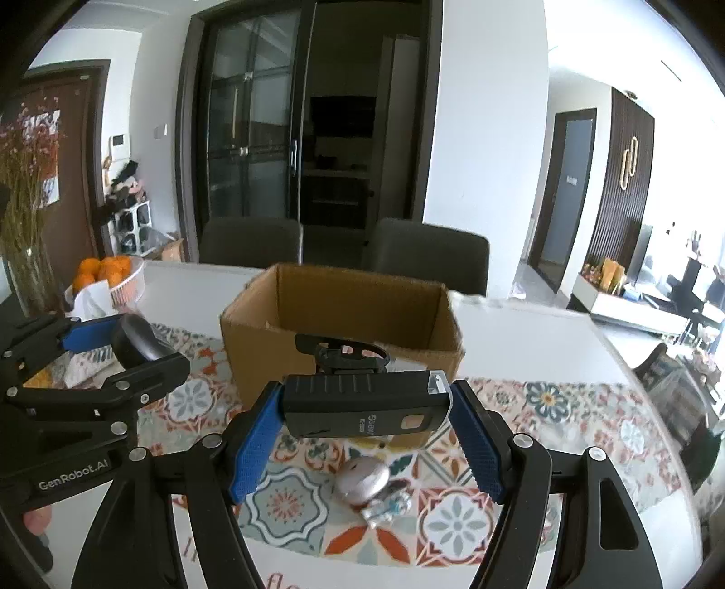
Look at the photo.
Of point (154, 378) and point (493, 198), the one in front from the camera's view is point (154, 378).
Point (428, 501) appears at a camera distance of 0.252 m.
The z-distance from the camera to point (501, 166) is 1.183 m.
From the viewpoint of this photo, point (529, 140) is 1.074 m away.
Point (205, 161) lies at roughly 1.411 m from the camera.
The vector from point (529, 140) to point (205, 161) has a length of 1.941 m.
